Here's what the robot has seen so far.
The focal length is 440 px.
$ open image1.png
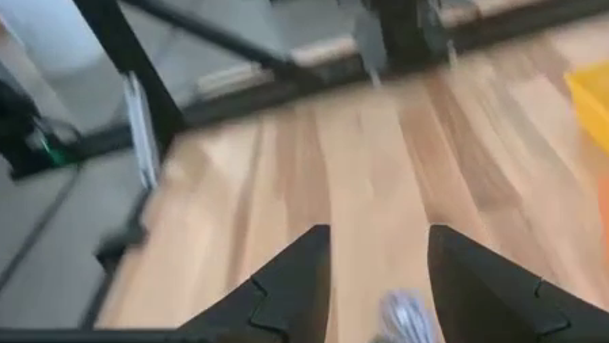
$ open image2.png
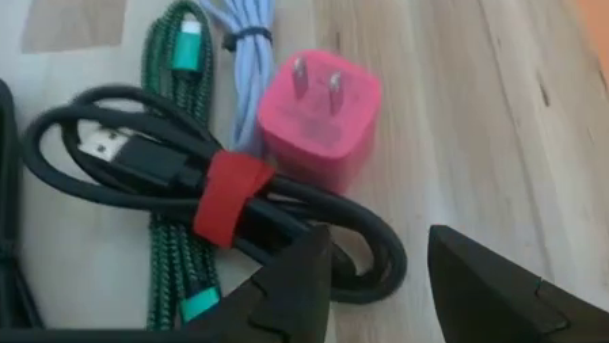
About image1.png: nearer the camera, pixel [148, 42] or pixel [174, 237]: pixel [174, 237]
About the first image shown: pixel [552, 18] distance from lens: 560mm
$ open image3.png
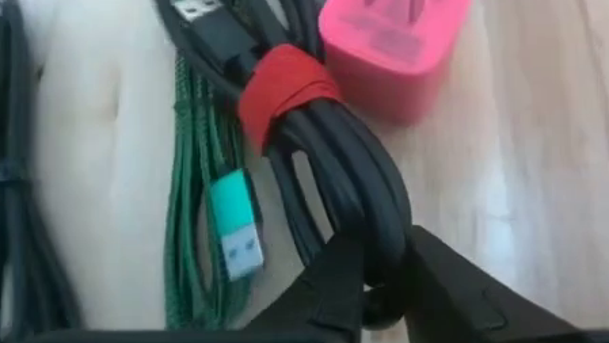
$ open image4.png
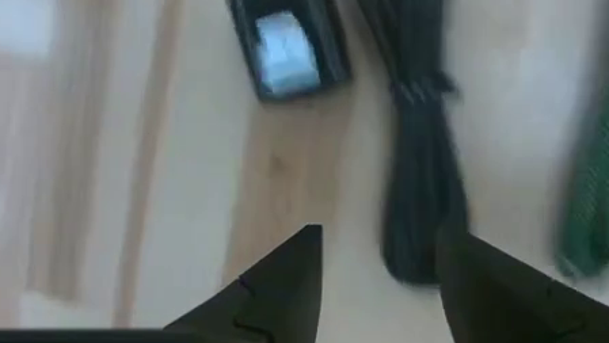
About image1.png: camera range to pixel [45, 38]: 3967mm
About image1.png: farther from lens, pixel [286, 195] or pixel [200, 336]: pixel [286, 195]
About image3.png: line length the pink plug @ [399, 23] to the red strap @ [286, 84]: 33mm
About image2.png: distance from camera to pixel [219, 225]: 143mm
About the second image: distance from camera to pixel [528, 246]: 156mm
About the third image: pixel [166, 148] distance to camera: 157mm
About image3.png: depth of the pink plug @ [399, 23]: 111mm
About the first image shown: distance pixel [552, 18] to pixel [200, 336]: 660mm
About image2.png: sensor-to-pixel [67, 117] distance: 153mm
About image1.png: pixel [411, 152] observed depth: 462mm
